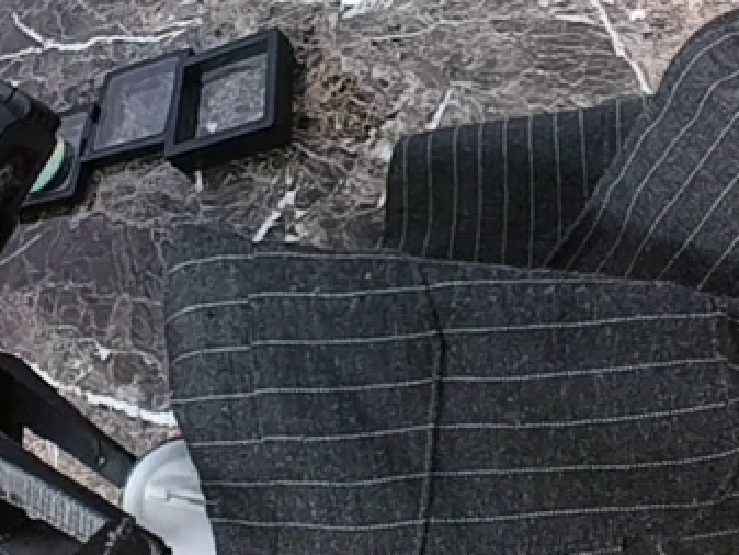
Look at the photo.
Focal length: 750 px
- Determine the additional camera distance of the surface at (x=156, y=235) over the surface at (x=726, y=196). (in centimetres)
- The gap is 19.8 cm.
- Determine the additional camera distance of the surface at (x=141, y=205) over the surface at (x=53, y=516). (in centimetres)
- The gap is 25.0 cm.
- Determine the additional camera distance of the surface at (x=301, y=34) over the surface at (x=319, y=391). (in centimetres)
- The gap is 23.4 cm.
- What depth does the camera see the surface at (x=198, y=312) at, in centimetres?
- That's 19.1 cm.
